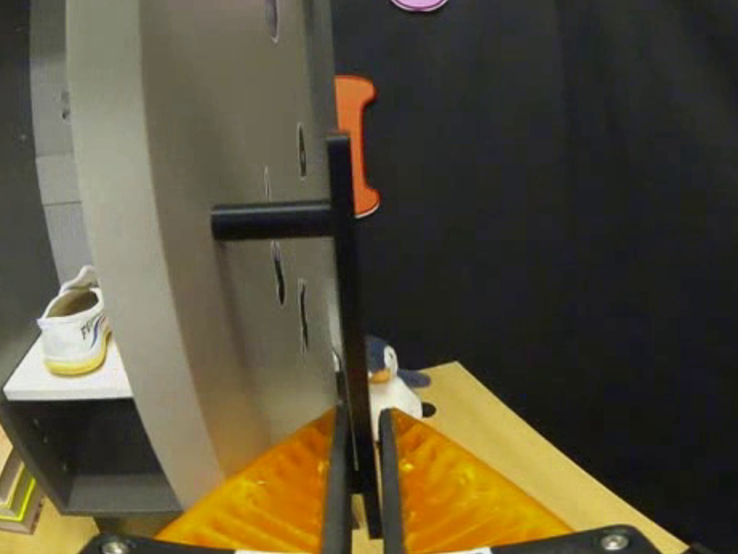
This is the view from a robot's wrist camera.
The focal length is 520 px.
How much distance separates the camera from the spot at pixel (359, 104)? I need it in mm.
897 mm.
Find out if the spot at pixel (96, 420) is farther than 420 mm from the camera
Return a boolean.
True
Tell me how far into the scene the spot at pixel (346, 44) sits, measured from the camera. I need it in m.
0.862 m.
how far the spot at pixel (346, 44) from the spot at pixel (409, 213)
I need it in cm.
38.9 cm.
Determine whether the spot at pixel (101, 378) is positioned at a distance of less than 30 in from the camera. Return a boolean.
True
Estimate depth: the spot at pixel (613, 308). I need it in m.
1.055 m.
